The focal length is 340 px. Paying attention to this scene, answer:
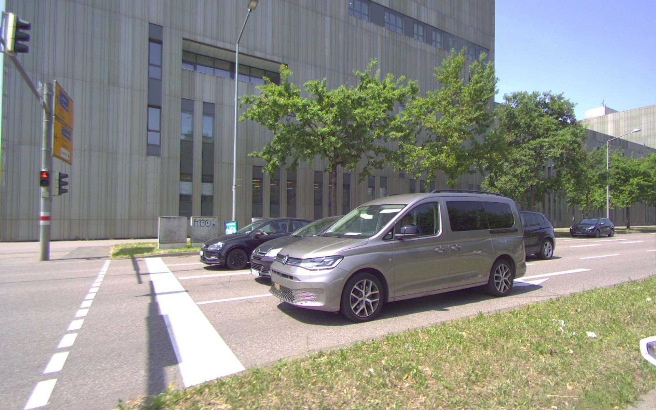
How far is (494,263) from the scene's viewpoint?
591 cm

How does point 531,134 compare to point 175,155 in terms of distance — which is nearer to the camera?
point 175,155

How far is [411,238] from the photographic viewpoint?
4.92 metres

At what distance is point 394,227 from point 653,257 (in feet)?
38.7

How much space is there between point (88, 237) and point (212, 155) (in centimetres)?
829

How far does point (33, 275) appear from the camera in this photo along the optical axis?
8.25 m

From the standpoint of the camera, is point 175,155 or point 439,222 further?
point 175,155

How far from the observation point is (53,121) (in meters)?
12.1

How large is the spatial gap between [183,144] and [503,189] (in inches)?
932

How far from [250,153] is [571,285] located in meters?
16.3

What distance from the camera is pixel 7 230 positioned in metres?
17.1

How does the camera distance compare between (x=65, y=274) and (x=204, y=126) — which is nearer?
(x=65, y=274)

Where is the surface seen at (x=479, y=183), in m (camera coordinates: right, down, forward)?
(14.12, -2.19, 31.79)

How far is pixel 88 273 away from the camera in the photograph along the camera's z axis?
875cm

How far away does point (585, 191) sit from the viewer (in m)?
39.8

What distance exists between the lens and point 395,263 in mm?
4624

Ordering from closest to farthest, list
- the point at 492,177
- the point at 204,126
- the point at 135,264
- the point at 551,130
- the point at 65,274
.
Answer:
the point at 65,274 < the point at 135,264 < the point at 204,126 < the point at 551,130 < the point at 492,177

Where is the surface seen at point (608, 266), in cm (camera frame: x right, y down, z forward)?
(750, 154, 908)

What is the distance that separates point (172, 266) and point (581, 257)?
13199mm

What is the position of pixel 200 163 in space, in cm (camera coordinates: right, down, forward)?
(-847, -275, 2190)

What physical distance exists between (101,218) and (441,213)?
2019 centimetres

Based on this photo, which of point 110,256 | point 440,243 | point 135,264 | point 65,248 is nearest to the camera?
point 440,243

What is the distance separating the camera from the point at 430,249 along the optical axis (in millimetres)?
5189
